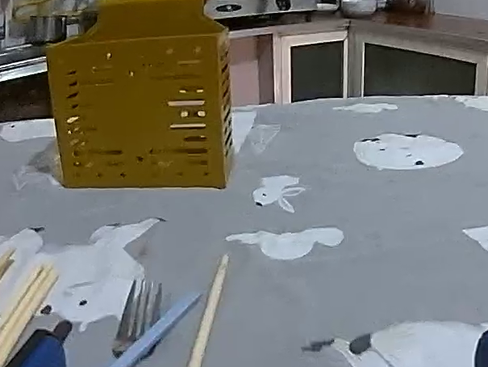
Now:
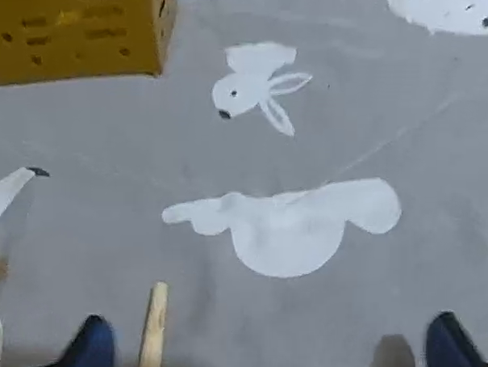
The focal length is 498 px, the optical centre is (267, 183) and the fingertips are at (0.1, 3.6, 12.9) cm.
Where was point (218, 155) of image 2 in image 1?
[254, 218]
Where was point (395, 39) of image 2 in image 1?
[357, 172]
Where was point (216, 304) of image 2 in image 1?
[249, 264]
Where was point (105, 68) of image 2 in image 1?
[193, 182]
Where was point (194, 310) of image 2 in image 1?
[240, 266]
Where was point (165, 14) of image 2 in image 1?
[228, 157]
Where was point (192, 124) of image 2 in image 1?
[240, 207]
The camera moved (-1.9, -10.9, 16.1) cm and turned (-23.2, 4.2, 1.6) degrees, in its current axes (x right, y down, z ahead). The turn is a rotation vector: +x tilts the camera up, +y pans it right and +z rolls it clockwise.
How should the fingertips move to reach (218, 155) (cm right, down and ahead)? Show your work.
In image 1: (254, 218)
Lens distortion: small
Without the rotation = (254, 218) rotated by (23.2, -4.2, -1.6) degrees = (213, 10)
Shift in y = 10 - 155 = -145 px
Pixels from centre = 10 - 183 = -173 px
Depth = (focal length * move down - pixels from centre * move ahead) / shift = (498 * (-10.9) - (-173) * 16.1) / (-145) = (-5428.2 - (-2785.3)) / (-145) = -2642.9 / (-145) = 18.2 cm
Right of the camera = (x - centre x) * depth / focal length = (218 - 267) * 18.2 / 498 = -1.8 cm
Down from the camera = (y - centre y) * depth / focal length = (155 - 183) * 18.2 / 498 = -1.0 cm
From the fingertips = (right, down, depth) - fingertips = (-1.8, -1.0, 18.2) - (0.1, 3.6, 12.9) = (-1.9, -4.6, 5.3) cm
Would closing now pinch that exact spot? no
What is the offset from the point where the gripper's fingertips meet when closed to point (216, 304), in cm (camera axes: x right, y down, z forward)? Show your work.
In image 1: (249, 264)
Lens distortion: small
Without the rotation = (249, 264) rotated by (23.2, -4.2, -1.6) degrees = (211, 60)
Shift in y = 60 - 304 = -244 px
Pixels from centre = 60 - 183 = -123 px
Depth = (focal length * move down - pixels from centre * move ahead) / shift = (498 * (-10.9) - (-123) * 16.1) / (-244) = (-5428.2 - (-1980.3)) / (-244) = -3447.9 / (-244) = 14.1 cm
Right of the camera = (x - centre x) * depth / focal length = (216 - 267) * 14.1 / 498 = -1.4 cm
Down from the camera = (y - centre y) * depth / focal length = (304 - 183) * 14.1 / 498 = 3.4 cm
From the fingertips = (right, down, depth) - fingertips = (-1.4, 3.4, 14.1) - (0.1, 3.6, 12.9) = (-1.5, -0.2, 1.2) cm
Would closing now pinch that exact spot? maybe
